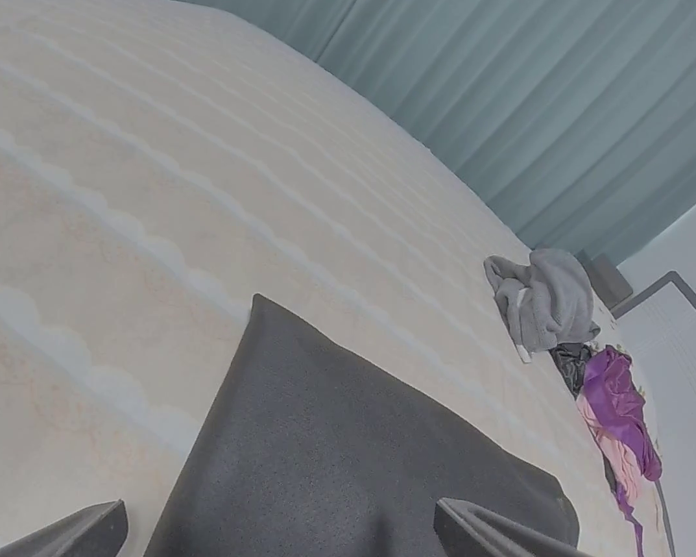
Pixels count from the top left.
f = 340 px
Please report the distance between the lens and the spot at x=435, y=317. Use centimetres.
31.8 cm

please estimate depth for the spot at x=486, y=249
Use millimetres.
679 mm

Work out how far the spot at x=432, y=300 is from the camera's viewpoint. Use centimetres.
33.7 cm

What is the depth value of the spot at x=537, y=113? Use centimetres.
132.4 cm

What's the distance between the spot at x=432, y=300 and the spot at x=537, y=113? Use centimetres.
142.6 cm

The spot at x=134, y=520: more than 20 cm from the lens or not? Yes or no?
no

